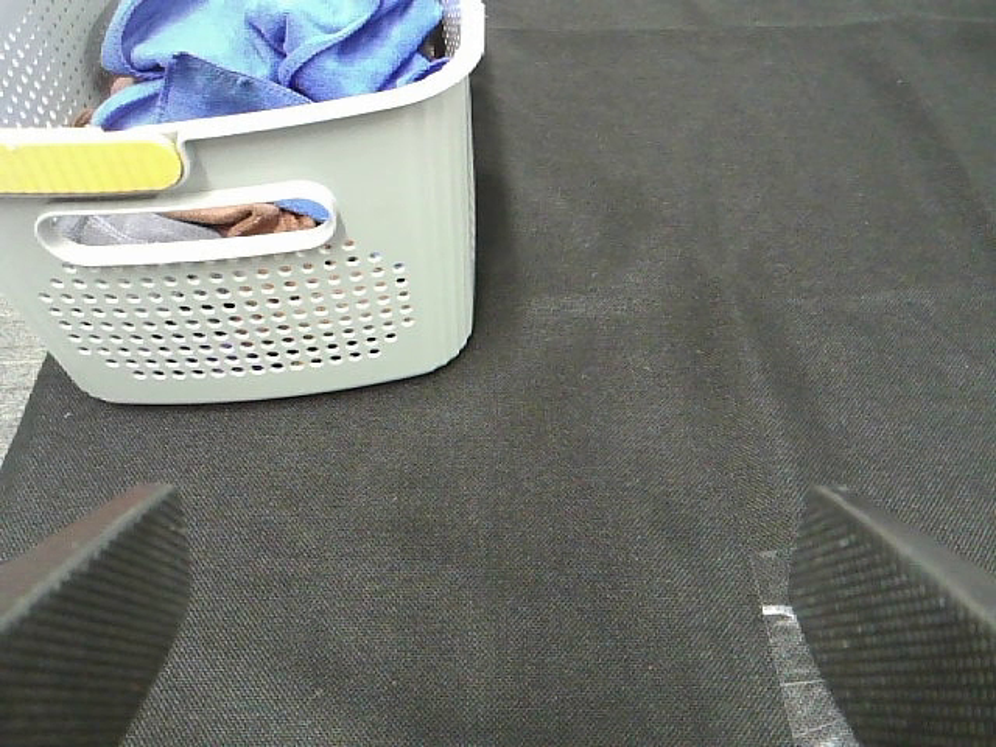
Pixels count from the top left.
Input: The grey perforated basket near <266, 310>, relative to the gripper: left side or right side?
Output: left
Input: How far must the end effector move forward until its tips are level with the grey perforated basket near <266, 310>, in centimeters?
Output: 25.3
